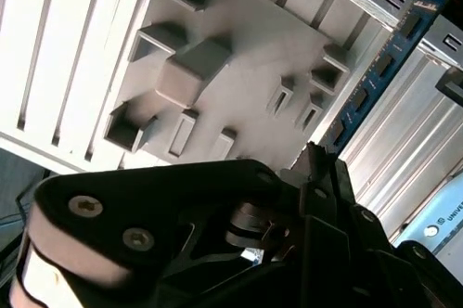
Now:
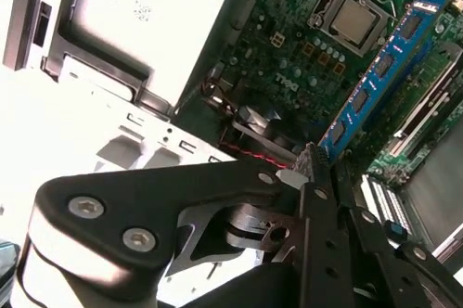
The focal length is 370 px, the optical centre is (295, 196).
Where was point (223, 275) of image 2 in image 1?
hidden
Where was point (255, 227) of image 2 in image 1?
moved
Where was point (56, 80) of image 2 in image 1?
out of view
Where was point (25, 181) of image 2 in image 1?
[50, 82]
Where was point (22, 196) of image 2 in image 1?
[46, 102]
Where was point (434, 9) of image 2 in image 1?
moved
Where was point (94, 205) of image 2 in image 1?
on the gripper
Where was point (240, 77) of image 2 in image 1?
out of view
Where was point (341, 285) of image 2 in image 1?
on the gripper
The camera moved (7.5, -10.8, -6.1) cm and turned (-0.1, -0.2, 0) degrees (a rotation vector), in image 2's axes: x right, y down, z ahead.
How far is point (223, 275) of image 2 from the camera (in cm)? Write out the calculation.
Match in image 1: hidden, so can't triangulate
Estimated depth ≈ 52.5 cm
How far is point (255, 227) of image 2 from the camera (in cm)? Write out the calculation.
Match in image 1: it moved, so can't triangulate
Estimated depth ≈ 11.5 cm
